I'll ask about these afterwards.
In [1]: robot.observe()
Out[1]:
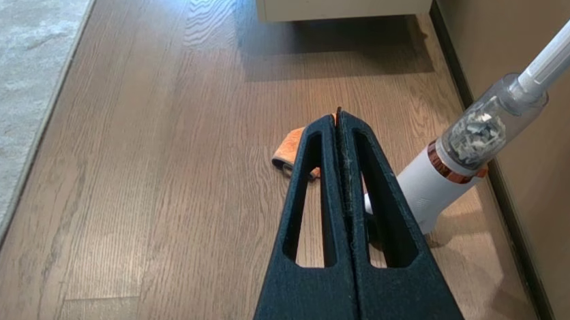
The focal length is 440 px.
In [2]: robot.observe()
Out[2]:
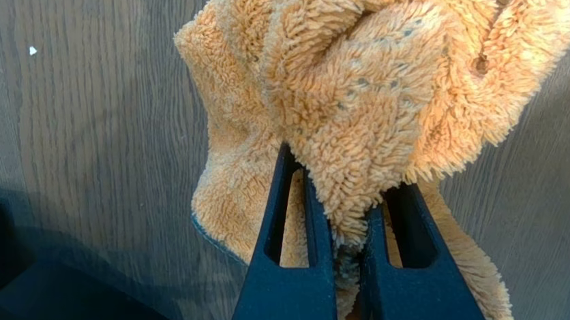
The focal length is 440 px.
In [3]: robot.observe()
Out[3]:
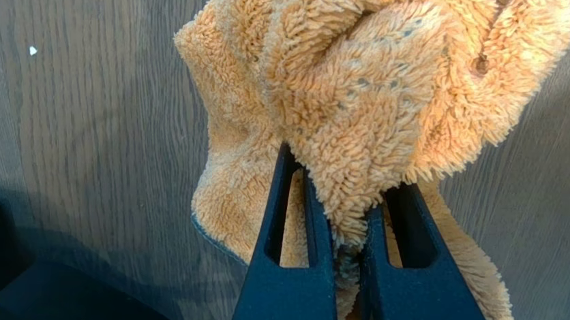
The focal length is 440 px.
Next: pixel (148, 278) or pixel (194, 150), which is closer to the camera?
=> pixel (194, 150)
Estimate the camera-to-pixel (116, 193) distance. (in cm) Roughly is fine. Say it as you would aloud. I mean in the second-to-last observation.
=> forty-seven centimetres
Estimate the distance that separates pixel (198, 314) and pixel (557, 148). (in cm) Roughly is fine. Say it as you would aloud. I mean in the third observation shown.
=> forty-five centimetres
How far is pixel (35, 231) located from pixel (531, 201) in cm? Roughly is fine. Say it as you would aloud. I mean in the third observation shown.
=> fifty-five centimetres
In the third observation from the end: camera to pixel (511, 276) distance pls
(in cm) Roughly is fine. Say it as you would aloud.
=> seventy-two centimetres
